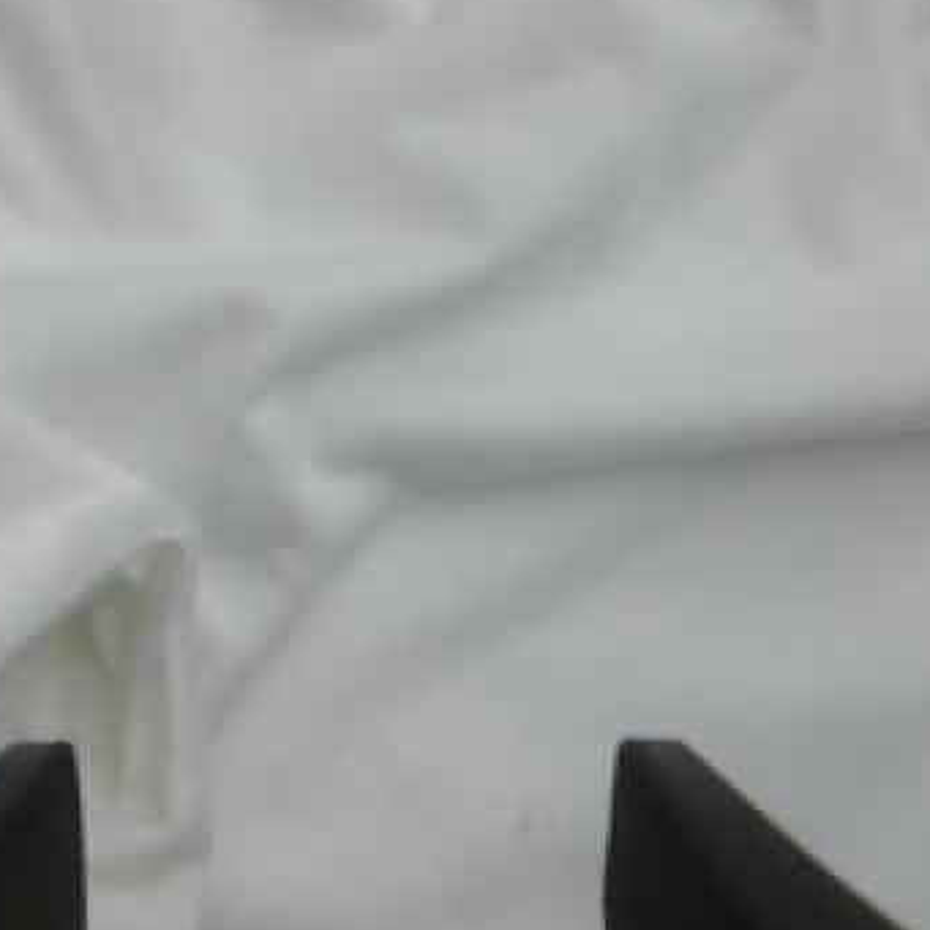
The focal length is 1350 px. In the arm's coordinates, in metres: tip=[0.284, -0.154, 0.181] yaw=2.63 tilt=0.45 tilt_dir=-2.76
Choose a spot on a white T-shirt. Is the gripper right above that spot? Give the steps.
White T-shirt: at (574, 304)
Spot straight below the gripper: (168, 669)
Gap right in the picture ≈ 0.075 m
Gap up in the picture ≈ 0.060 m
Picture right, in the arm's axes = (cos(yaw), sin(yaw)) = (cos(2.63), sin(2.63)) = (-0.872, 0.490)
Picture up, in the arm's axes = (-sin(yaw), cos(yaw)) = (-0.490, -0.872)
Move = gap right * picture right + gap up * picture up = 0.075 * (-0.872, 0.490) + 0.060 * (-0.490, -0.872) = (-0.095, -0.016) m
New position = tip + move = (0.284, -0.154) + (-0.095, -0.016) = (0.189, -0.170) m
Length of the move = sqrt((-0.095)^2 + (-0.016)^2) = 0.096 m
Lined up (within 0.02 m)? 0.096 >= 0.02, so no
